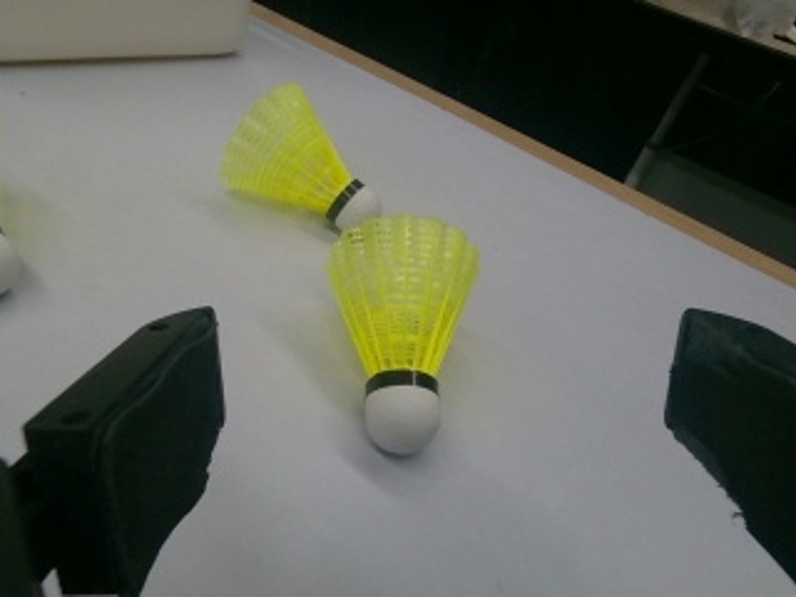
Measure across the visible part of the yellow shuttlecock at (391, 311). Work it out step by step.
Actual size ≈ 7.4 cm
Opposite edges: (365, 415), (415, 217)
Size in the image = √((415 − 365)² + (415 − 217)²) = 204 px
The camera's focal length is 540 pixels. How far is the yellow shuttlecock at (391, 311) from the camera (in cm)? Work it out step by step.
Distance from the camera = focal length × actual size ÷ size in the image = 540 × 7.4 ÷ 204 = 19.6 cm
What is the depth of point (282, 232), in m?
0.277
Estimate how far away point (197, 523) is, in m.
0.154
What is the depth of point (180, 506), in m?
0.078
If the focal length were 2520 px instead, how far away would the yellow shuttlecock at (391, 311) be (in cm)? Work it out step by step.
Distance from the camera = focal length × actual size ÷ size in the image = 2520 × 7.4 ÷ 204 = 91.4 cm
